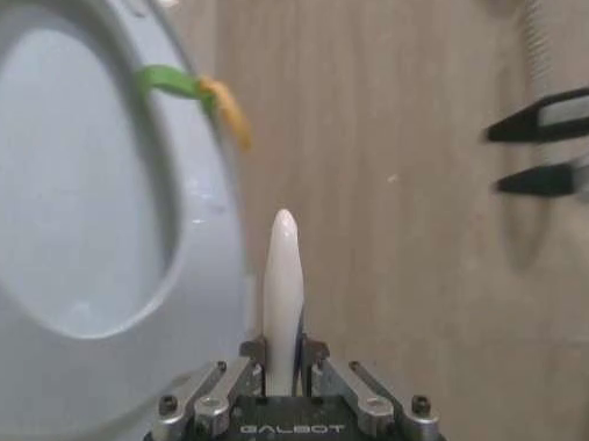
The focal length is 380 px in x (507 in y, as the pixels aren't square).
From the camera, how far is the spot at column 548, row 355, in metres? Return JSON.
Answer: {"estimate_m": 0.566}
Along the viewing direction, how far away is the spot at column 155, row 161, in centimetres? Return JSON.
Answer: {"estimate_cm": 46.3}
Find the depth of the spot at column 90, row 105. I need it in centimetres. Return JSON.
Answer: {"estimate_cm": 43.7}
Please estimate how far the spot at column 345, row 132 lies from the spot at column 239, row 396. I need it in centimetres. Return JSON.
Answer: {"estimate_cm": 69.0}
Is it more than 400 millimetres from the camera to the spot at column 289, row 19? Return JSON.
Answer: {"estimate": true}
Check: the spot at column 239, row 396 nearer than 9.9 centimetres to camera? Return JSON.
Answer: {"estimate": false}
